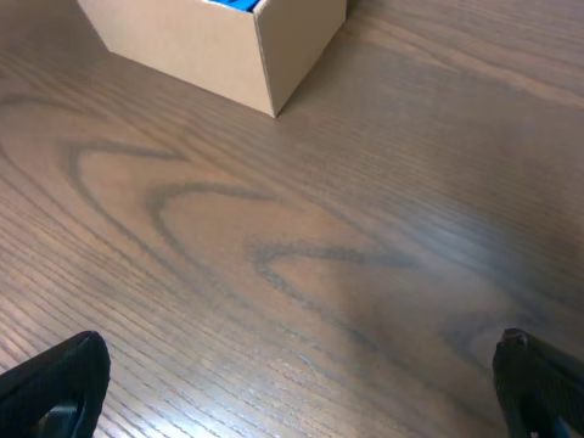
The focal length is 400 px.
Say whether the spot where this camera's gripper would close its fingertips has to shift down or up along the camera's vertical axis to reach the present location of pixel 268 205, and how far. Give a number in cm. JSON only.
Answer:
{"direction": "up", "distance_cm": 4.5}

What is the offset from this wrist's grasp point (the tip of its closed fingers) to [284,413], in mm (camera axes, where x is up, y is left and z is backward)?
(-82, 6, -142)

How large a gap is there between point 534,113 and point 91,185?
0.362 meters

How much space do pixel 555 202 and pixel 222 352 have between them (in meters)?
0.255

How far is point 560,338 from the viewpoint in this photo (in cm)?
24.1

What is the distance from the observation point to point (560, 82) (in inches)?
12.74

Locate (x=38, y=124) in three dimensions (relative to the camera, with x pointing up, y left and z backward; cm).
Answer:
(8.4, 22.6, -35.2)

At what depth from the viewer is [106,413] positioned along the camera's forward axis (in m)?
0.246

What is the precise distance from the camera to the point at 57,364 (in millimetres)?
78

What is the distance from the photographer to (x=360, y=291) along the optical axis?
264 millimetres

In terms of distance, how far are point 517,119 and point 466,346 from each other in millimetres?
187

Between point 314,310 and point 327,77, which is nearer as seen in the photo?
point 314,310

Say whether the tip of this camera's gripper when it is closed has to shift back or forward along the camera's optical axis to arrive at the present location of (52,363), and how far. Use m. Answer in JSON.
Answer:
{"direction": "back", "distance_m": 0.018}

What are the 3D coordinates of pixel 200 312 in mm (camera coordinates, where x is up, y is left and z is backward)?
(-63, 62, -268)

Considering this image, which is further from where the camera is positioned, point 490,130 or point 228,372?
point 490,130

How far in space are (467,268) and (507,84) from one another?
0.564 feet

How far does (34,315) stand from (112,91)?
0.666 ft

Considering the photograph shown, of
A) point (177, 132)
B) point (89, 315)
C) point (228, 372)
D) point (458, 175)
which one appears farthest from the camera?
point (177, 132)

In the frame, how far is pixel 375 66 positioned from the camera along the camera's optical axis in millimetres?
349

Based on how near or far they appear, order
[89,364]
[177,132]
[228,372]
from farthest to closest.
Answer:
[177,132]
[228,372]
[89,364]

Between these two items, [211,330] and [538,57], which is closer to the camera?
[211,330]

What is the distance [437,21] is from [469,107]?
10.5cm

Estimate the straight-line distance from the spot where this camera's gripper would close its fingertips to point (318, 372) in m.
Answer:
0.163

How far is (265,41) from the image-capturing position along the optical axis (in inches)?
10.67

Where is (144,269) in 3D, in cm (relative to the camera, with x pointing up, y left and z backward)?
(-3.6, 10.6, -28.5)

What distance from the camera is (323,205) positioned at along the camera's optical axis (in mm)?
294

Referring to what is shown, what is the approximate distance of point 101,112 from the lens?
35.2cm
